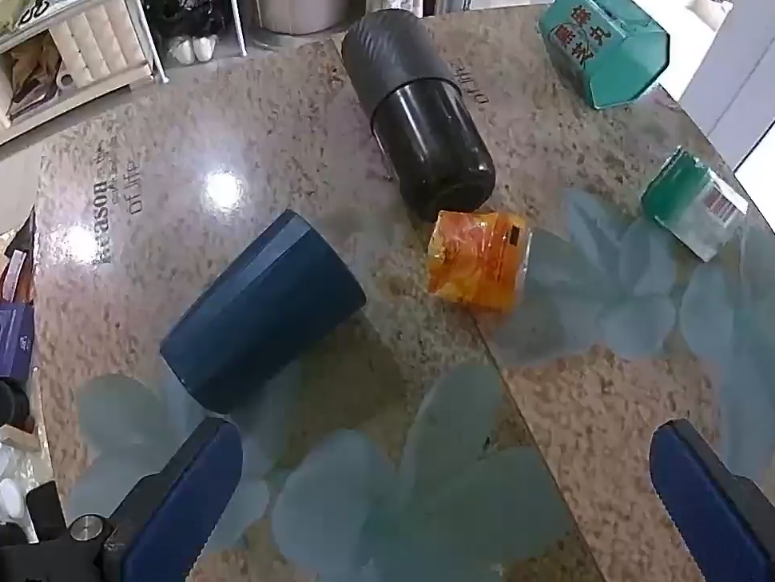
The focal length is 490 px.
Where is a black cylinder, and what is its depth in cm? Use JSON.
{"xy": [415, 120], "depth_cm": 32.1}
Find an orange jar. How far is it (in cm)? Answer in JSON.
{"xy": [480, 259], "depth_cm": 28.6}
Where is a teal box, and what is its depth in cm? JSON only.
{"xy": [603, 42], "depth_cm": 37.7}
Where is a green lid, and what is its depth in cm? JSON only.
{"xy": [684, 196], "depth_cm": 34.5}
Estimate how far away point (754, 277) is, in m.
0.38
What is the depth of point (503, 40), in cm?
47.7
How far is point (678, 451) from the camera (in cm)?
9.5
